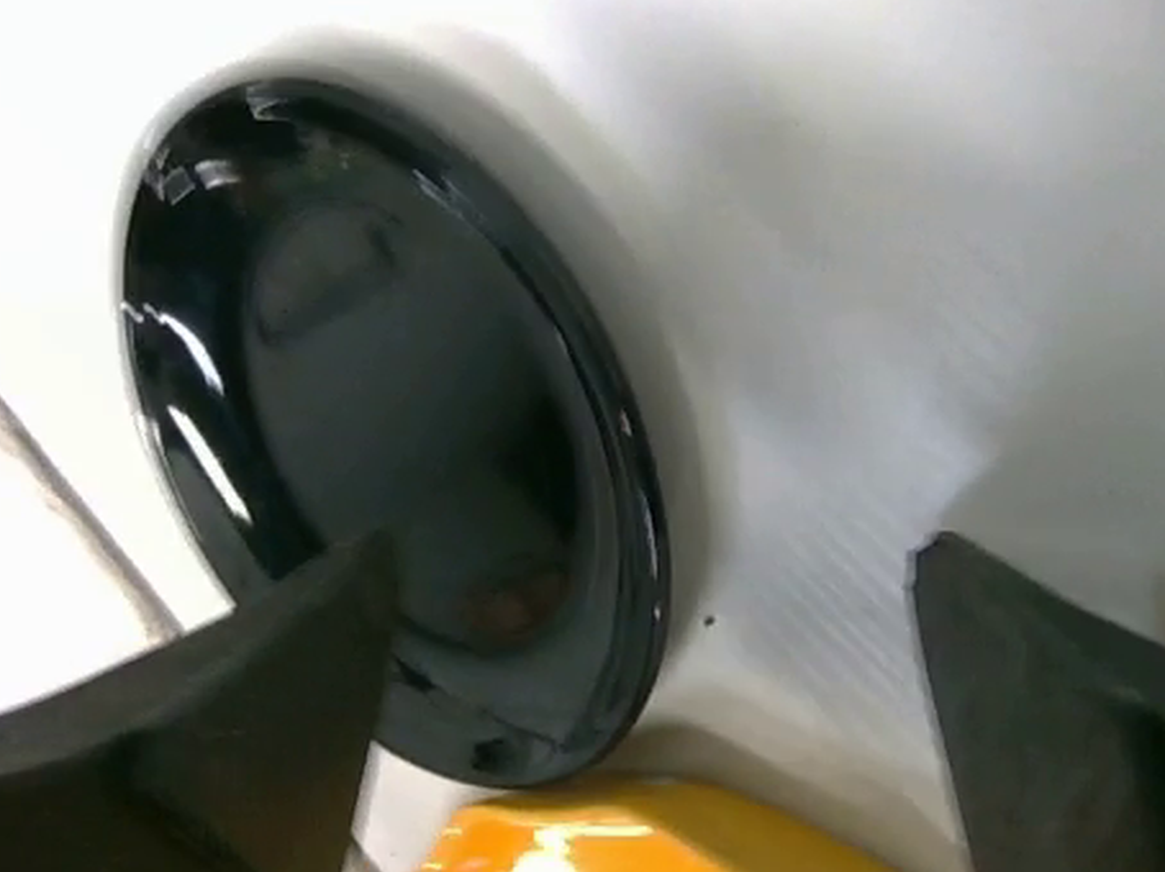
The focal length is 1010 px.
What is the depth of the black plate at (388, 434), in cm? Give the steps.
True span ≈ 14.7 cm
Edges: (234, 88), (563, 778)
Span in the image = sqrt((563 - 234)^2 + (778 - 88)^2) = 764 px
Depth = focal length * true span / span in the image = 1010 * 14.7 / 764 = 19.4 cm
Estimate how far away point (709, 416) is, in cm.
16.8
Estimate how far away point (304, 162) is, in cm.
18.7
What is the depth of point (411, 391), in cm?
19.7
